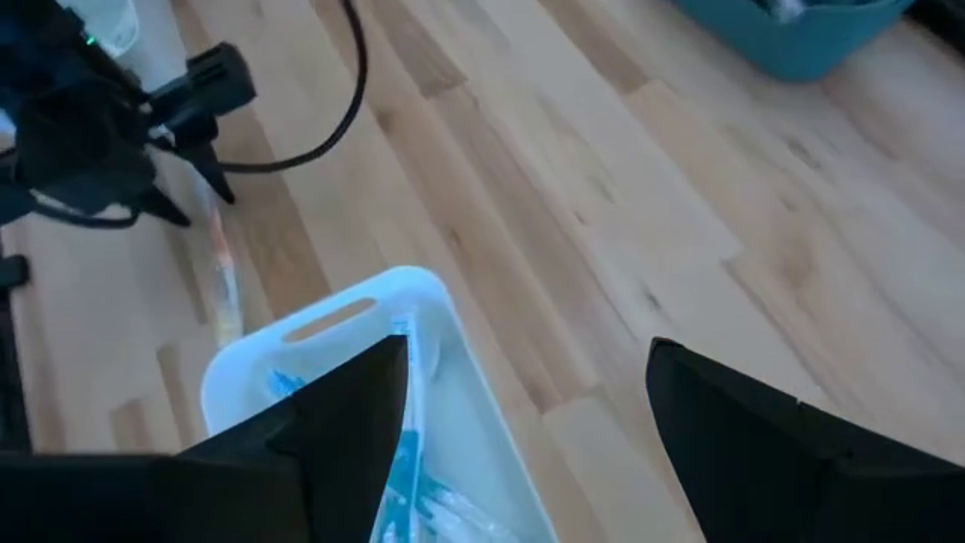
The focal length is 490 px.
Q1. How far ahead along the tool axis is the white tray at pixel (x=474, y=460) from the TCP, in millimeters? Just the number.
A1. 143

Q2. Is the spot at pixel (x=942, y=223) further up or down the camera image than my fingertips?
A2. up

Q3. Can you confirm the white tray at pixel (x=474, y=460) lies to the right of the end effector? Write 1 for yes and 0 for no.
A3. 0

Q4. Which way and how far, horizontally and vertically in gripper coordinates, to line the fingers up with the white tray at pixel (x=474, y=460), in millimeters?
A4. 17 to the left, 155 down

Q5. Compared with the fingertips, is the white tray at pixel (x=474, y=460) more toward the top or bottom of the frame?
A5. bottom

